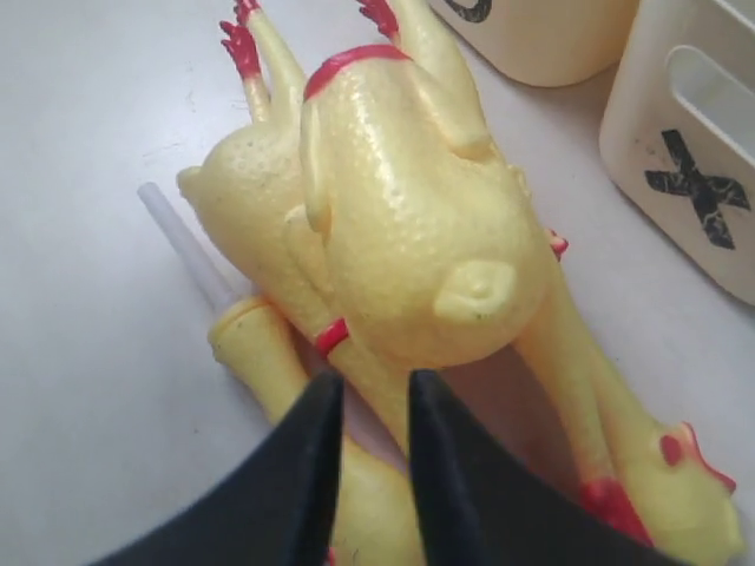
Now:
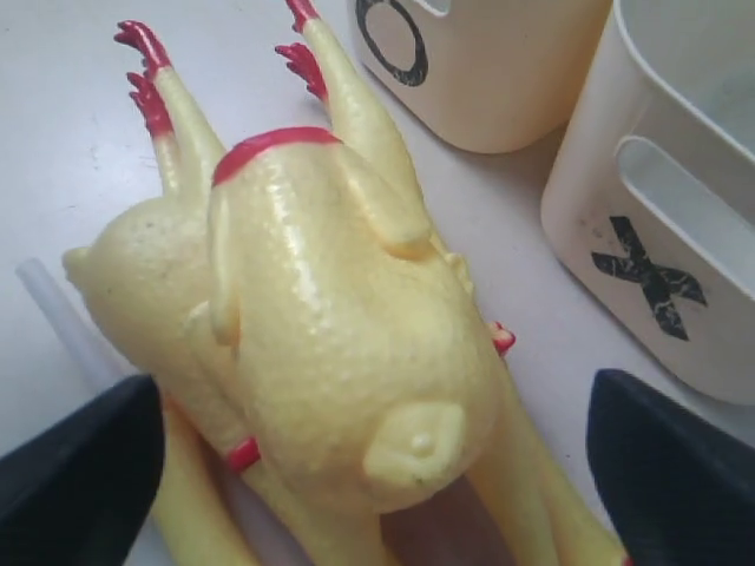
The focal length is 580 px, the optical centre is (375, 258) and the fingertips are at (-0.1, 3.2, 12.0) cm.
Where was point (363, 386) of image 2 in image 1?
[433, 244]
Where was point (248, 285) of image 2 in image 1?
[337, 177]
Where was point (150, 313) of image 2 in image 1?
[252, 216]
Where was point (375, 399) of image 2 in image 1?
[443, 254]
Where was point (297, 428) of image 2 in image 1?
[380, 281]
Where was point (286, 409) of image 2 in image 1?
[371, 267]
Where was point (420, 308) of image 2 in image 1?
[480, 191]
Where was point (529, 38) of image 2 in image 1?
out of view
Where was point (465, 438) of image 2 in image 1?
[516, 291]
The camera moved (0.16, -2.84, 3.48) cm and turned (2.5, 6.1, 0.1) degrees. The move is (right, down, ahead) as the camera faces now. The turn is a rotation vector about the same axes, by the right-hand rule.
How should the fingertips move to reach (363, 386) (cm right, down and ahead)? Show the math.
In image 1: (433, 244)
Lens distortion: small
Corrected for the turn = (433, 244) rotated by (-2.5, -6.1, -0.1) degrees = (371, 269)
Shift in y = 269 − 386 = -117 px
Pixels from centre = 269 − 258 = 11 px
Depth = (focal length × move down − pixels from centre × move ahead) / shift = (580 × (-2.84) − 11 × 3.48) / (-117) = (-1647.2 − 38.28) / (-117) = -1685.48 / (-117) = 14.4 cm
Right of the camera = (x − centre x) × depth / focal length = (363 − 375) × 14.4 / 580 = -0.3 cm
Down from the camera = (y − centre y) × depth / focal length = (386 − 258) × 14.4 / 580 = 3.2 cm
From the fingertips = (right, down, depth) − fingertips = (-0.3, 3.2, 14.4) − (-0.1, 3.2, 12.0) = (-0.2, 0.0, 2.4) cm
Between the fingers? no
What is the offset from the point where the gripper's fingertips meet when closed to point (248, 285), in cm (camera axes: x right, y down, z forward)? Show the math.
In image 1: (337, 177)
Lens distortion: small
Corrected for the turn = (337, 177) rotated by (-2.5, -6.1, -0.1) degrees = (275, 202)
Shift in y = 202 − 285 = -83 px
Pixels from centre = 202 − 258 = -56 px
Depth = (focal length × move down − pixels from centre × move ahead) / shift = (580 × (-2.84) − (-56) × 3.48) / (-83) = (-1647.2 − (-194.88)) / (-83) = -1452.32 / (-83) = 17.5 cm
Right of the camera = (x − centre x) × depth / focal length = (248 − 375) × 17.5 / 580 = -3.8 cm
Down from the camera = (y − centre y) × depth / focal length = (285 − 258) × 17.5 / 580 = 0.8 cm
From the fingertips = (right, down, depth) − fingertips = (-3.8, 0.8, 17.5) − (-0.1, 3.2, 12.0) = (-3.7, -2.4, 5.5) cm
Between the fingers? no
